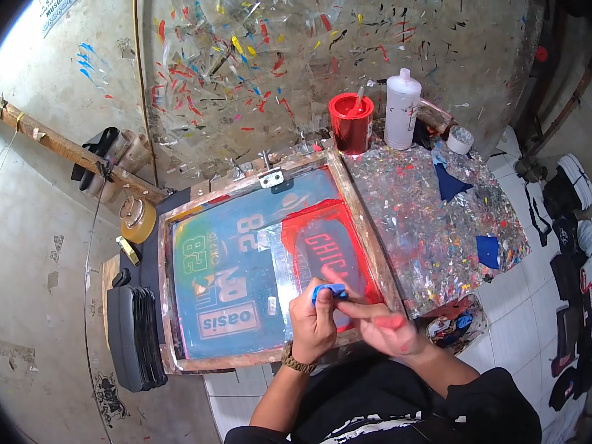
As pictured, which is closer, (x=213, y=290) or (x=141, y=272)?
(x=213, y=290)

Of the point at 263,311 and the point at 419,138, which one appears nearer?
the point at 263,311

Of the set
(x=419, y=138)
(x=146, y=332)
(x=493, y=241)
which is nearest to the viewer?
(x=493, y=241)

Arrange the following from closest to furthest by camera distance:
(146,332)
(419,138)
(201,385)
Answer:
(146,332) < (419,138) < (201,385)

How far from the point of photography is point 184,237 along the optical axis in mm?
612

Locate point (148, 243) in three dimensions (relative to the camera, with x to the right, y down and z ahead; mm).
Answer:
(-497, 68, 650)

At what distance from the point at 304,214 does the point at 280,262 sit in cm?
12.7

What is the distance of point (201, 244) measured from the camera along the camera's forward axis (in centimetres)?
58.7

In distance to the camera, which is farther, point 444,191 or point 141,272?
point 141,272

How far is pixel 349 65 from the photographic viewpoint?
1.547 ft

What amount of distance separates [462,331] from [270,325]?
88.7 cm

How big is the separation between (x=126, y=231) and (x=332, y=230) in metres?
0.667

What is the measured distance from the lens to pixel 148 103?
1.401ft

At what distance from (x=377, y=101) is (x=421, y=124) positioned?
0.484 ft

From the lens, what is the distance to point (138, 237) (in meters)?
0.624

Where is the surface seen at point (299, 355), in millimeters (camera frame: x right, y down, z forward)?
(4, 185, 278)

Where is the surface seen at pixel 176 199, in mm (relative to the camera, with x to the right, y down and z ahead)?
(-406, -79, 699)

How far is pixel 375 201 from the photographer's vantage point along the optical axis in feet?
1.738

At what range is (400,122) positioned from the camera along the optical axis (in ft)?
1.594

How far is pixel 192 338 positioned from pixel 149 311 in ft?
0.534

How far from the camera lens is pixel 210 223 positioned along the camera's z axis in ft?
1.992

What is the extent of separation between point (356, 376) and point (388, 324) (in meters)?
0.277

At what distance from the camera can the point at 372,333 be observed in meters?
0.287
